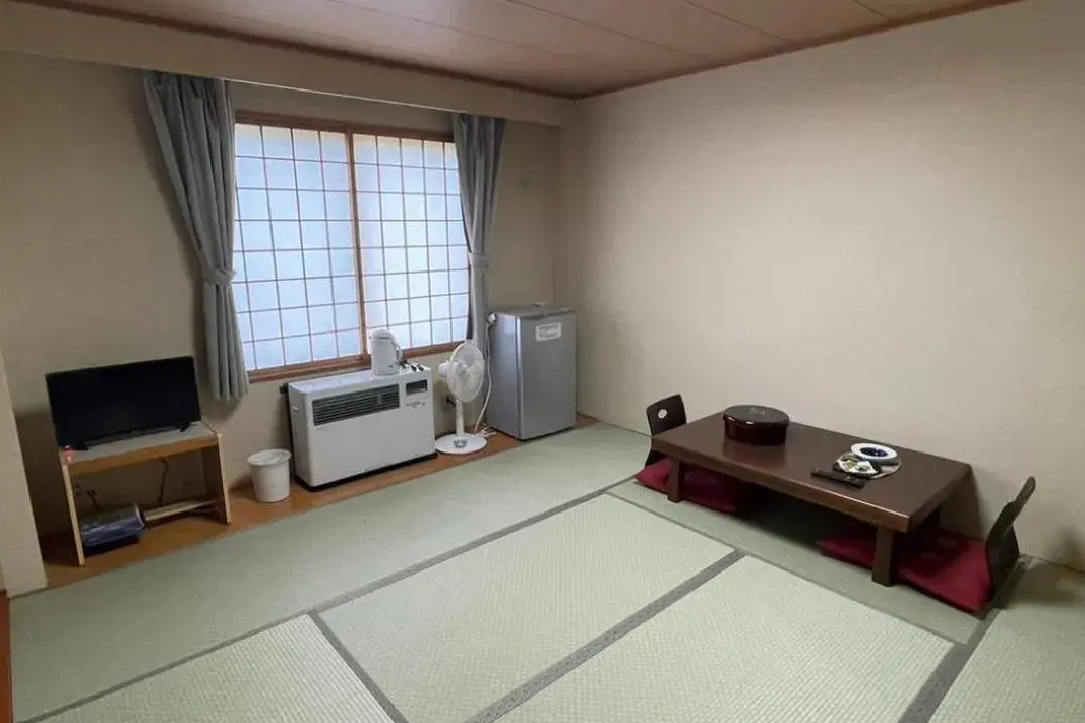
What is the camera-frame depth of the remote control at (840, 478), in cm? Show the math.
Edge pixels: (812, 471), (865, 485)
Real size across the line of sight ≈ 25.6 cm
Size in the image = √((865 − 812)² + (485 − 471)²) = 55 px
Focal length ≈ 600 px
Depth = focal length × real size ÷ size in the image = 600 × 25.6 ÷ 55 = 279.3 cm
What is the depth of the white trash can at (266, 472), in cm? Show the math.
Edge pixels: (269, 449), (269, 503)
Real size across the line of sight ≈ 31.4 cm
Size in the image = 503 − 449 = 54 px
Depth = focal length × real size ÷ size in the image = 600 × 31.4 ÷ 54 = 348.9 cm
